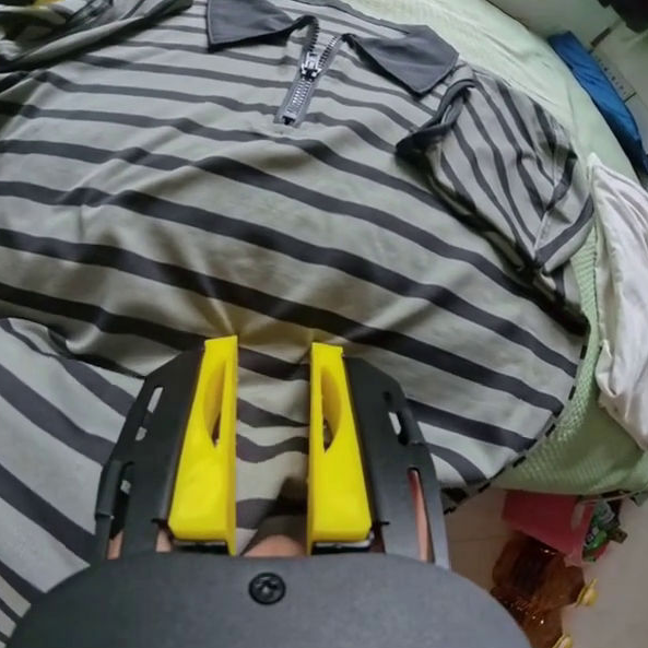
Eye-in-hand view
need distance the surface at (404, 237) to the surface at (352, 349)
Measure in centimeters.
I get 8.5 centimeters.

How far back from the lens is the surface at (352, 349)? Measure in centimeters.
About 18.8 centimeters.

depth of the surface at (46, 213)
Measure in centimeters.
I'd estimate 14.5 centimeters.

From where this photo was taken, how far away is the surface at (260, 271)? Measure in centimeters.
Looks like 17.8 centimeters.

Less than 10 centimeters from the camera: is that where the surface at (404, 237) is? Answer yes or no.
No.

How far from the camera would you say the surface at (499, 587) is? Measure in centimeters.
About 73.7 centimeters.

